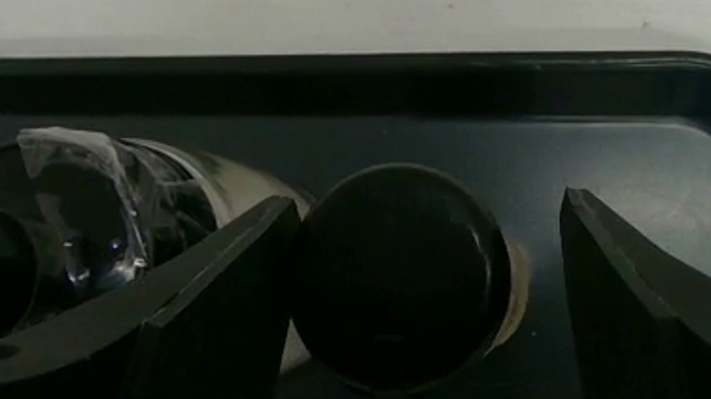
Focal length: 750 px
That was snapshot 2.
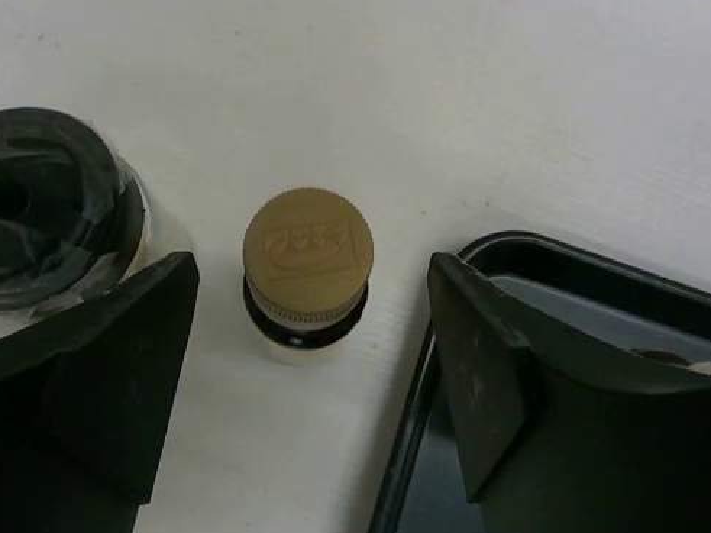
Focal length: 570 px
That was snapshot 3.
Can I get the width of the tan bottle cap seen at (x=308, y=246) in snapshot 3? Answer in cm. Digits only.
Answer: 2.7
